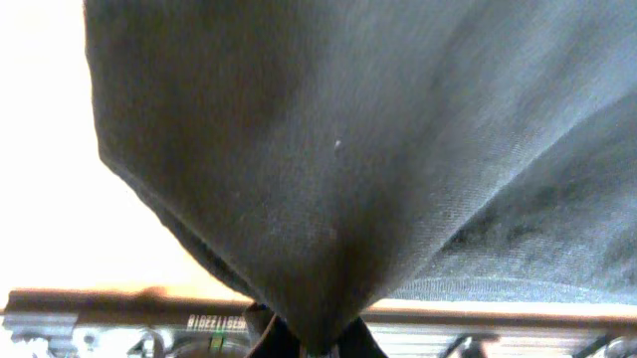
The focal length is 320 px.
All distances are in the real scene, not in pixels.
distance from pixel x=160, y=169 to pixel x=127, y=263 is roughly 138 millimetres
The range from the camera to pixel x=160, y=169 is 132 millimetres.
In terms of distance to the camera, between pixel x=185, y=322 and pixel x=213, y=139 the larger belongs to pixel x=185, y=322.
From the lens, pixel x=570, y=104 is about 163 millimetres away.
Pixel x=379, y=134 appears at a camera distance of 147 millimetres.
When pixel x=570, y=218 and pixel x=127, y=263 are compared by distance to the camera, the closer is pixel x=570, y=218.
